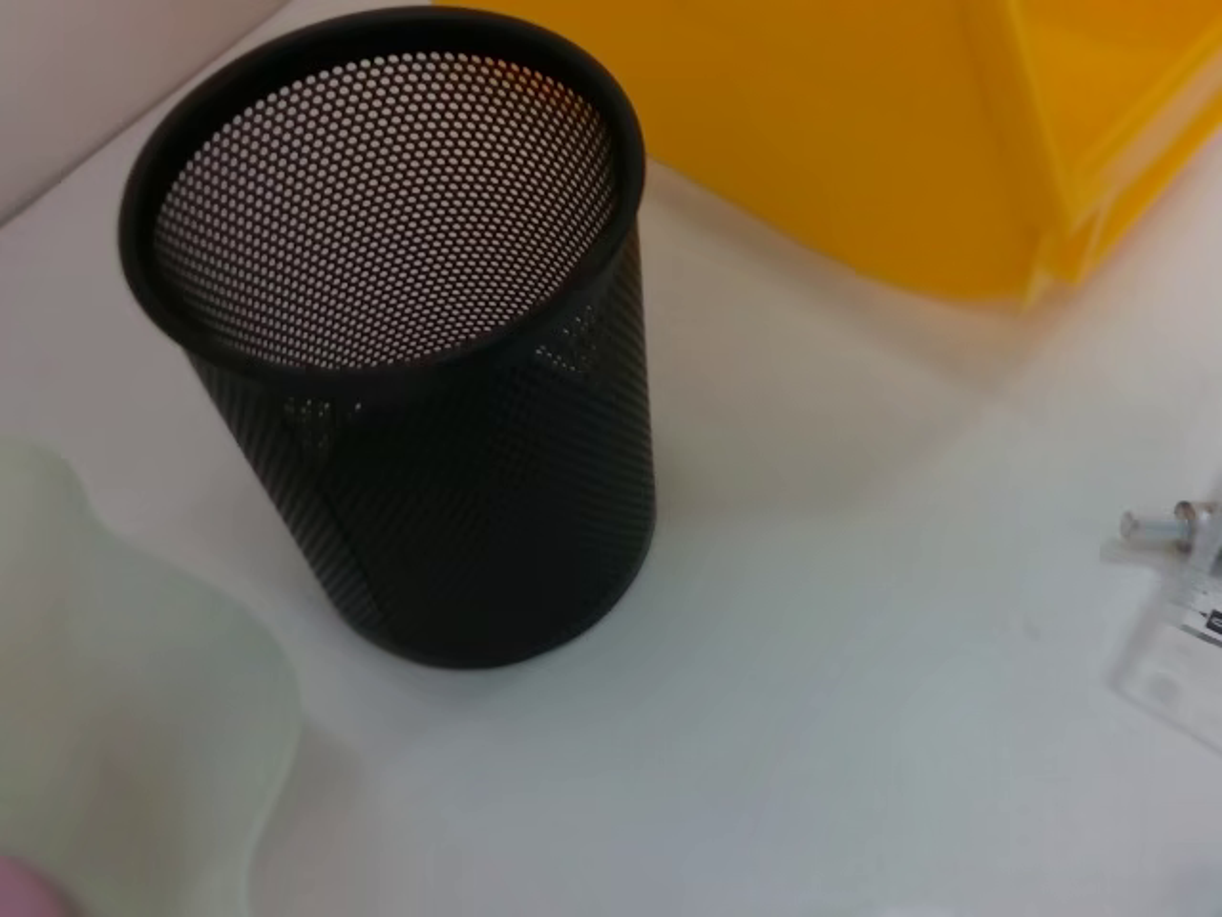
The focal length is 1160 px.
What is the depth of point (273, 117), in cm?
20.8
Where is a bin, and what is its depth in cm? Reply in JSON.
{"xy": [839, 132], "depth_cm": 25.9}
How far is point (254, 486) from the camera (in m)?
0.278
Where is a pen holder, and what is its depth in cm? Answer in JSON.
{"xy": [430, 384], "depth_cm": 16.7}
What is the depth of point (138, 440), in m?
0.289
